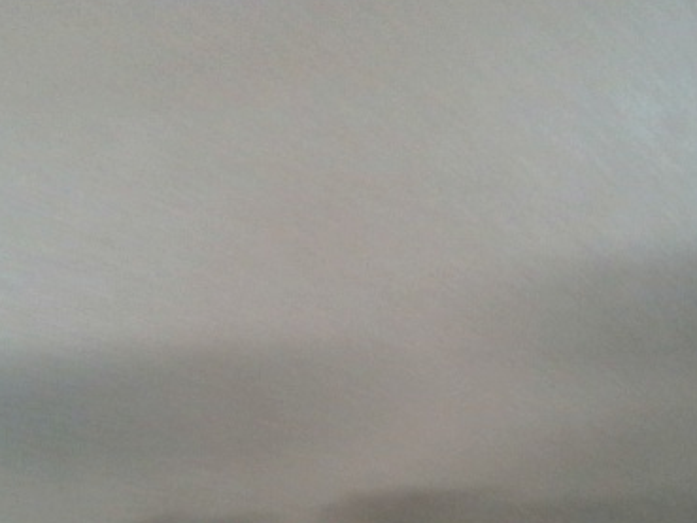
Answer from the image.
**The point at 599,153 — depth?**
Depth: 7.5 in.

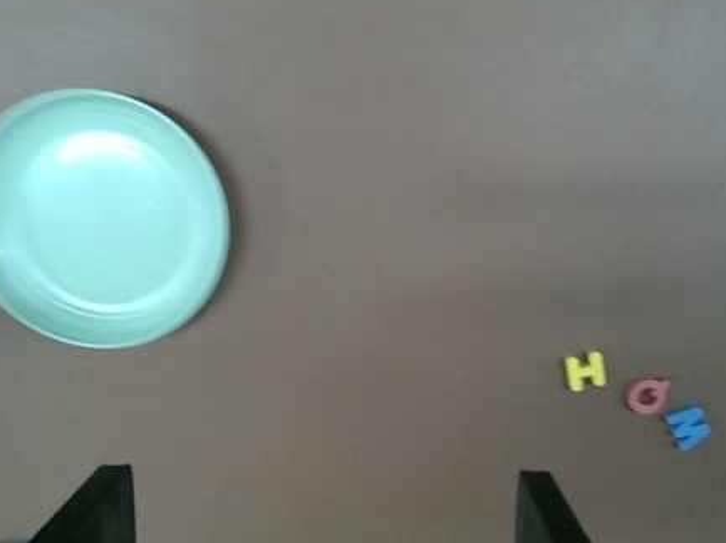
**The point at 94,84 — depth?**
Depth: 19.4 in.

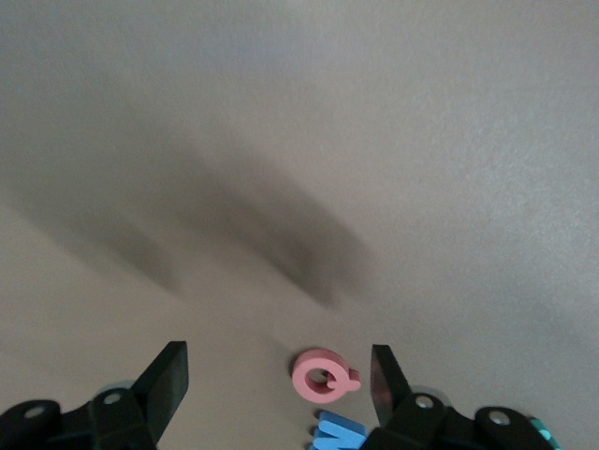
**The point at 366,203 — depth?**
Depth: 7.0 in.

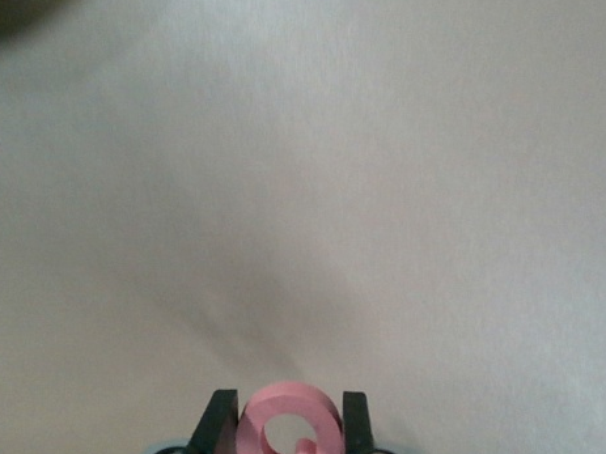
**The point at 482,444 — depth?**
Depth: 8.1 in.

